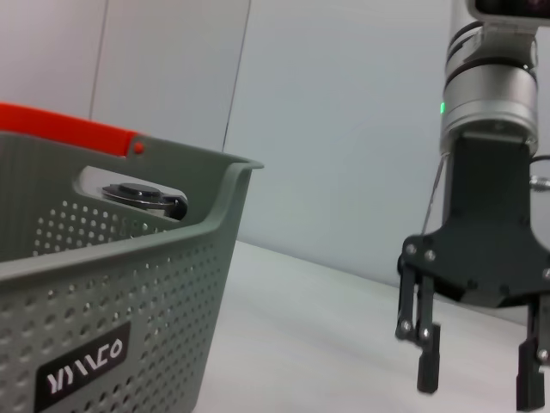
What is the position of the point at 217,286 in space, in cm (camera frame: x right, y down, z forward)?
(-3.5, 5.3, 35.7)

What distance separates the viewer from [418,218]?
0.843 meters

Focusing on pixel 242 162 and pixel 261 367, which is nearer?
pixel 242 162

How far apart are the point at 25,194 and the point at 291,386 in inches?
11.19

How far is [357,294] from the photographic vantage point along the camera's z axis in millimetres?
773

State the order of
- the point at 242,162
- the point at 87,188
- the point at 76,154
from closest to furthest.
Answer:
1. the point at 242,162
2. the point at 76,154
3. the point at 87,188

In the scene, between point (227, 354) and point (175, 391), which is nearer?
point (175, 391)

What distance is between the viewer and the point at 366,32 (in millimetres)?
855

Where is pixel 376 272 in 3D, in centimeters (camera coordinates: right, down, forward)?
(17.9, 10.4, 87.6)

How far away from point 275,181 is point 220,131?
0.132 meters

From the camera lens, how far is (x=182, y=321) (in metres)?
0.311

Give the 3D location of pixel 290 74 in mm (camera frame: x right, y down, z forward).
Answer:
(36, -235, 911)

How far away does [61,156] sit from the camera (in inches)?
17.75

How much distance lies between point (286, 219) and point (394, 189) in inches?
7.70

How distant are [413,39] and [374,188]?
0.242 m

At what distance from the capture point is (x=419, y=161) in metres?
0.836

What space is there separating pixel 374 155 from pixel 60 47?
1.659 feet

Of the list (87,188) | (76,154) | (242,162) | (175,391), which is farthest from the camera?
(87,188)

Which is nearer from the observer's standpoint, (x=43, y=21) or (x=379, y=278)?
(x=43, y=21)

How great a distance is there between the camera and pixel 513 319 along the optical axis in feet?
2.633

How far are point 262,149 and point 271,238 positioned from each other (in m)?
0.162

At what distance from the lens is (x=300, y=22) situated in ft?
2.942

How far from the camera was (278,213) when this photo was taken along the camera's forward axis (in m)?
0.938
